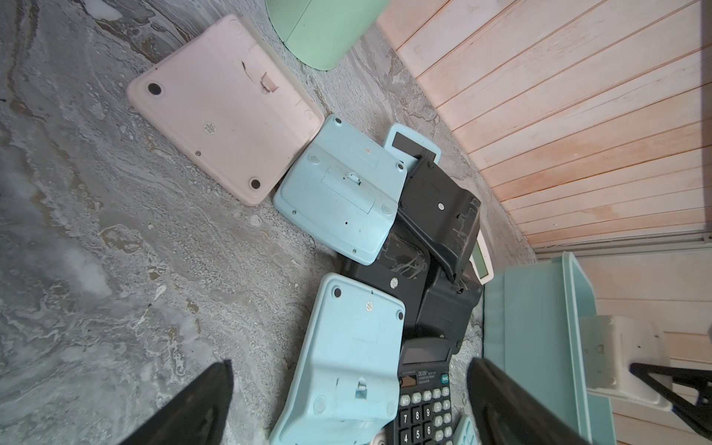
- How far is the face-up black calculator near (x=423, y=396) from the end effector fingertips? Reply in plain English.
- Right now, the face-up black calculator near (x=423, y=396) is 0.258 meters from the gripper tips.
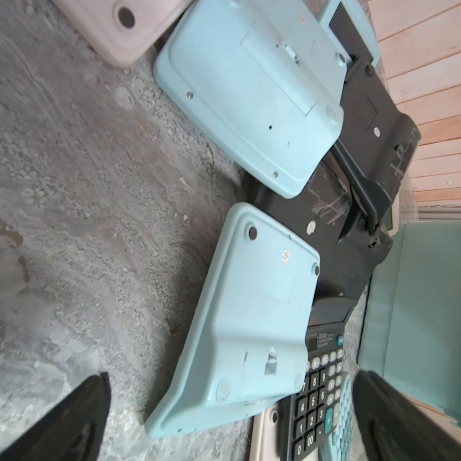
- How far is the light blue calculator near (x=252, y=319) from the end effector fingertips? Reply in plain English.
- Right now, the light blue calculator near (x=252, y=319) is 0.066 meters from the gripper tips.
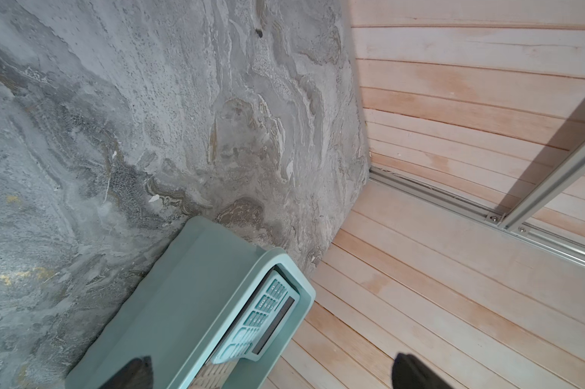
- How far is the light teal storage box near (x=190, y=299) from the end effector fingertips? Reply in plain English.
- Right now, the light teal storage box near (x=190, y=299) is 0.191 meters from the gripper tips.
